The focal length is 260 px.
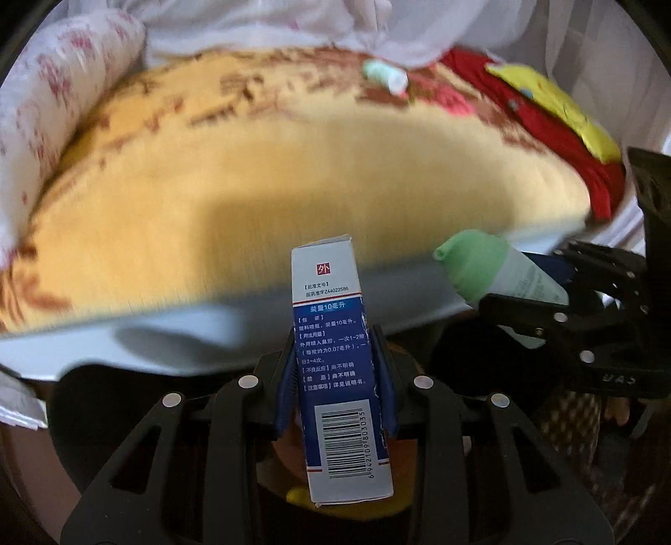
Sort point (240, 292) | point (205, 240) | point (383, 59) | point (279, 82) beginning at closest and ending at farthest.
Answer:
point (205, 240) < point (240, 292) < point (279, 82) < point (383, 59)

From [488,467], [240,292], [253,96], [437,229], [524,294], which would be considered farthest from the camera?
[253,96]

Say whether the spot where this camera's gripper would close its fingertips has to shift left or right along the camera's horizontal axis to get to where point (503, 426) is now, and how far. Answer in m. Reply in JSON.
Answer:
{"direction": "right", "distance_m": 0.046}

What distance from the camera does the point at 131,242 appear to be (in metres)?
0.134

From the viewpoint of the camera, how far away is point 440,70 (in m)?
0.512

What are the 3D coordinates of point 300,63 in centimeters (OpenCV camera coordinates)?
(-7.5, -42.7, 39.3)

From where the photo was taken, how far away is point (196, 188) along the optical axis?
0.158 meters

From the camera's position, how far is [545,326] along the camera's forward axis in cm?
9.3

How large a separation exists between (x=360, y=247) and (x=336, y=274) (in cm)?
7.6

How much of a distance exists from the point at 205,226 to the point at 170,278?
0.043 m

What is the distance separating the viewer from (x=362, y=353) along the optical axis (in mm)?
95

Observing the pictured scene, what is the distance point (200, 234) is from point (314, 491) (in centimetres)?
15.5

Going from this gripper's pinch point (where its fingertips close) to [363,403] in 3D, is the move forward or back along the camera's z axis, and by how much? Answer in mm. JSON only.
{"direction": "back", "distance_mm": 47}

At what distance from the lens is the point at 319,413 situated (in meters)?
0.083

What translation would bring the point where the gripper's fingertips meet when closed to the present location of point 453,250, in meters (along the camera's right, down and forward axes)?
(0.069, -0.048, 0.011)

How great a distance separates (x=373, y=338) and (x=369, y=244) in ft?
0.312

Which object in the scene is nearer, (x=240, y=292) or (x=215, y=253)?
(x=215, y=253)

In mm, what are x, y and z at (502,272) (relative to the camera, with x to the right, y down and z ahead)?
(93, 0, 124)

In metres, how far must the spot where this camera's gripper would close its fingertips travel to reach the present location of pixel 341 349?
0.035

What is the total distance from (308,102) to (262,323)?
306mm

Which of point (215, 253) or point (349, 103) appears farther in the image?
point (349, 103)

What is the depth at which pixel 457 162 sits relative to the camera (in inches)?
8.33

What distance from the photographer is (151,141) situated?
189mm

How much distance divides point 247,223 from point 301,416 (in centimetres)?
12.1

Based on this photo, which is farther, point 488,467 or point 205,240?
point 205,240

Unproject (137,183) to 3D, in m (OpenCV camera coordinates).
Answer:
(-0.159, -0.070, 0.149)

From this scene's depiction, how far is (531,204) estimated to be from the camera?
225 millimetres
